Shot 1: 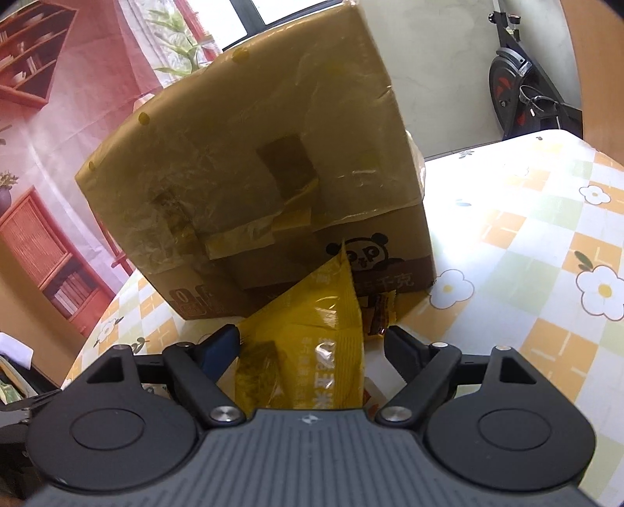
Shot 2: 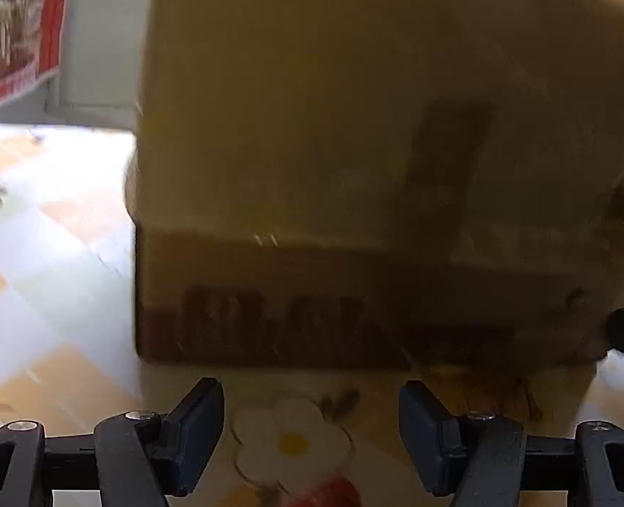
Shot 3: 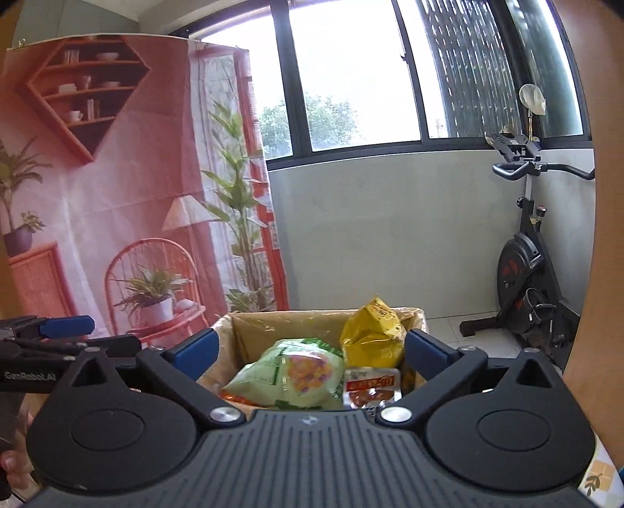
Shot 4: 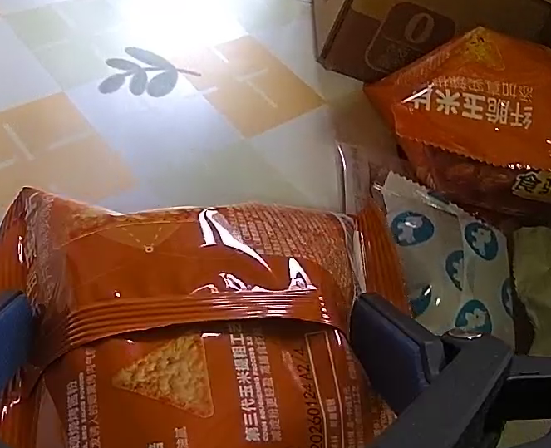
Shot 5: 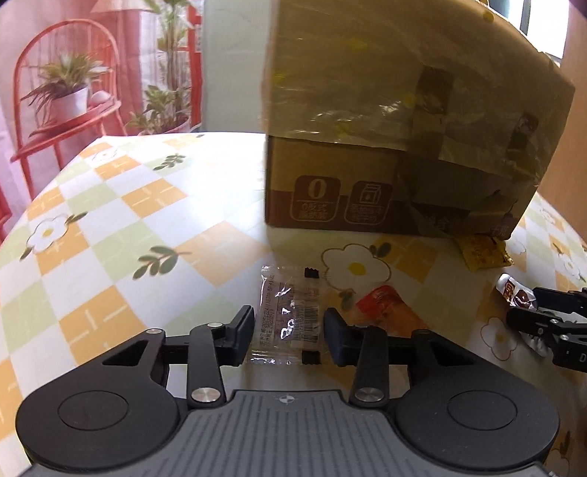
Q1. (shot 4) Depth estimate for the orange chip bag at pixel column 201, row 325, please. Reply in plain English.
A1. The camera is separated from the orange chip bag at pixel column 201, row 325 by 11.6 centimetres.

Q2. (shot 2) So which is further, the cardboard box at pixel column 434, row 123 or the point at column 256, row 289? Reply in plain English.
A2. Of the two, the cardboard box at pixel column 434, row 123 and the point at column 256, row 289, the farther is the point at column 256, row 289.

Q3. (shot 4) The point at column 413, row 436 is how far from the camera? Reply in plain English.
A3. The point at column 413, row 436 lies at roughly 7.6 centimetres from the camera.

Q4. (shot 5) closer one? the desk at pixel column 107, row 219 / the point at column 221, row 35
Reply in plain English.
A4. Between the desk at pixel column 107, row 219 and the point at column 221, row 35, the one that comes first in depth is the desk at pixel column 107, row 219.

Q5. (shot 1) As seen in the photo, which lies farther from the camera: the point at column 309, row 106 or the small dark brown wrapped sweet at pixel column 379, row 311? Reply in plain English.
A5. Given the point at column 309, row 106 and the small dark brown wrapped sweet at pixel column 379, row 311, the farther one from the lens is the small dark brown wrapped sweet at pixel column 379, row 311.

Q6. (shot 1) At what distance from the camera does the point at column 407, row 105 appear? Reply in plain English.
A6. In camera coordinates, the point at column 407, row 105 has a depth of 137.6 centimetres.

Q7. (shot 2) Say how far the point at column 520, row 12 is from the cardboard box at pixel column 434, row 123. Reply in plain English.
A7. The distance of the point at column 520, row 12 from the cardboard box at pixel column 434, row 123 is about 4.1 centimetres.

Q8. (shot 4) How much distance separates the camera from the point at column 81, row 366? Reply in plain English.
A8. The distance between the lens and the point at column 81, row 366 is 11.1 centimetres.

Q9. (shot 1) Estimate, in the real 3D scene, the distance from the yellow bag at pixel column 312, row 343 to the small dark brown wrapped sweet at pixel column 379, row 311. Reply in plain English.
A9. The small dark brown wrapped sweet at pixel column 379, row 311 lies at a distance from the yellow bag at pixel column 312, row 343 of about 12.7 centimetres.

